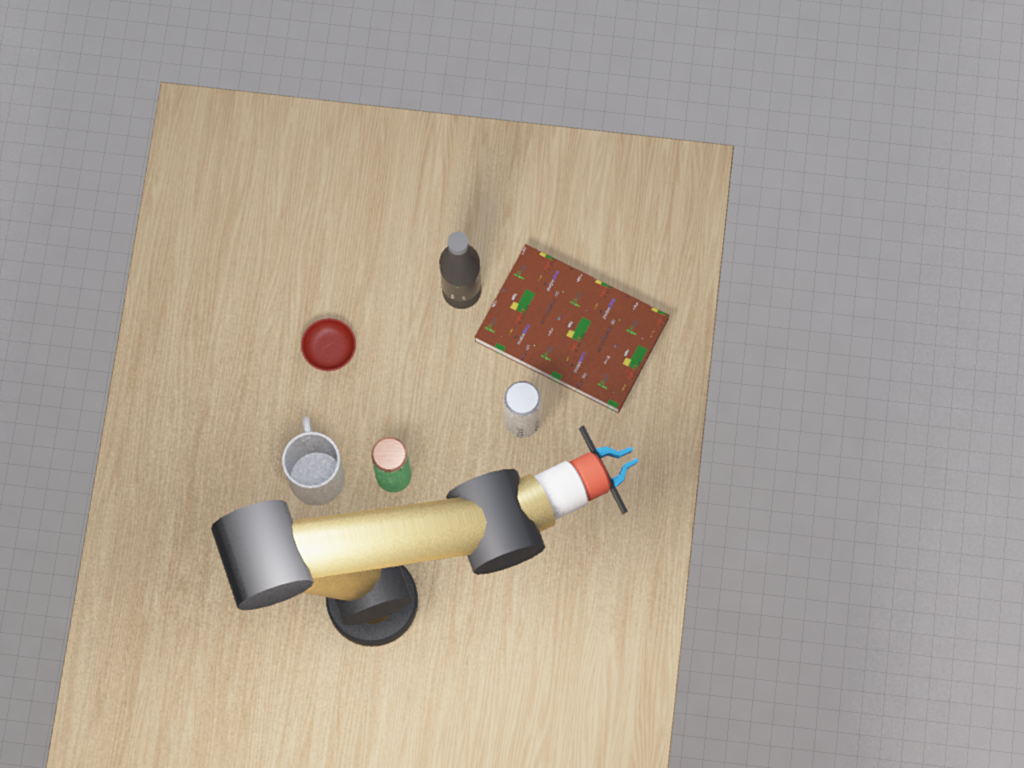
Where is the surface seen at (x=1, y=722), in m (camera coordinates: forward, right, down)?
(4.618, -0.876, 0.581)

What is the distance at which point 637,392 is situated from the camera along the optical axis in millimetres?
4044

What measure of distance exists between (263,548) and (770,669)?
1.474m

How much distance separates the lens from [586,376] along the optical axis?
4.029m

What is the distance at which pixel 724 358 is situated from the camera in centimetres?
478.6

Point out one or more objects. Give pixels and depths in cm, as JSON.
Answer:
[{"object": "can", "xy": [391, 464], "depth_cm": 387.8}, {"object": "mug", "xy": [313, 467], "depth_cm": 401.2}]

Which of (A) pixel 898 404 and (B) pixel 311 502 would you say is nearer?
(B) pixel 311 502

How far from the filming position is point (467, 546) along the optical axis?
355.2 centimetres

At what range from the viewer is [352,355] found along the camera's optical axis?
4.041 meters

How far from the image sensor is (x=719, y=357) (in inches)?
188.45

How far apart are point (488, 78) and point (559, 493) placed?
1.518 meters

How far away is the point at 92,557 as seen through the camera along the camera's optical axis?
398.1 centimetres

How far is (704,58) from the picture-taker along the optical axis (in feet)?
16.213

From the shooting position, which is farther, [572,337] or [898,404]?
[898,404]

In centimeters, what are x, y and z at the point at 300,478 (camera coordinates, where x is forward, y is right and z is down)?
(400.7, -31.5, 14.1)

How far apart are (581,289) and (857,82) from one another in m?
1.090

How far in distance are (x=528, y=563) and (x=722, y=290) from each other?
3.325 ft
